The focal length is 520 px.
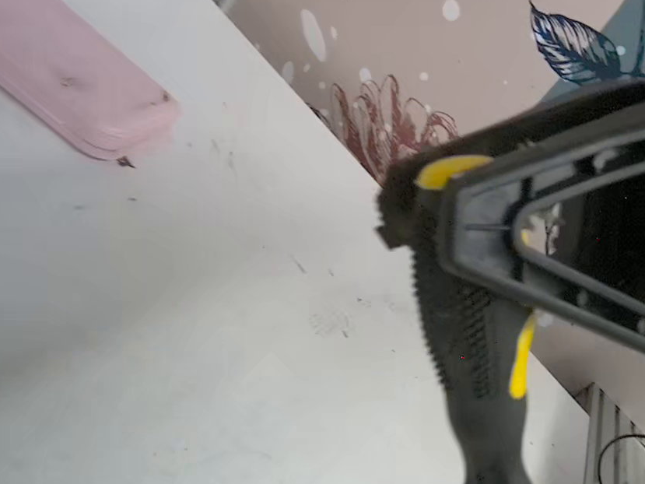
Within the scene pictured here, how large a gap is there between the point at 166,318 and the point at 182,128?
19.8 centimetres

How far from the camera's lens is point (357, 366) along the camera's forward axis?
16.76 inches

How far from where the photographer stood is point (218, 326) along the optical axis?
1.255ft

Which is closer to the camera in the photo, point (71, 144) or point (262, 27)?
point (71, 144)

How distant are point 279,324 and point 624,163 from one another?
33.9 centimetres

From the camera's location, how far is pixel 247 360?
37.5cm

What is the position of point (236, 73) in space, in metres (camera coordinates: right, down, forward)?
(-0.087, -0.176, 0.628)

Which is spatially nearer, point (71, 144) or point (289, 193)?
point (71, 144)

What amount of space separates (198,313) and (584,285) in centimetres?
31.6

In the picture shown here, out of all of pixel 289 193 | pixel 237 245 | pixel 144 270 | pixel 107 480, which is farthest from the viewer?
pixel 289 193

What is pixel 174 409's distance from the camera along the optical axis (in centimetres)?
32.8

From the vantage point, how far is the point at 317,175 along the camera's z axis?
0.583 meters

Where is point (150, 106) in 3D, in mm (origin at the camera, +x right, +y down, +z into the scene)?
(-121, -96, 445)

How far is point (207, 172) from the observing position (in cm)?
48.3

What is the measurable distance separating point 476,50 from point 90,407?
0.521 metres

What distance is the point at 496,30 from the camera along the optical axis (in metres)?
0.596

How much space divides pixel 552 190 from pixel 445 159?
29 millimetres

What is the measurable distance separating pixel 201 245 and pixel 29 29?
175 millimetres

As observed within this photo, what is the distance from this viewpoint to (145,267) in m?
0.383

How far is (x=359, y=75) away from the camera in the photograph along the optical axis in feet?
2.334

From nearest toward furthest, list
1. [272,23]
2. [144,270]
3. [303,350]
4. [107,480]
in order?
[107,480] → [144,270] → [303,350] → [272,23]

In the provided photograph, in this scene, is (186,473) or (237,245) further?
(237,245)

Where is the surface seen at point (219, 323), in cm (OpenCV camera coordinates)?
(-6.3, 5.0, 38.4)
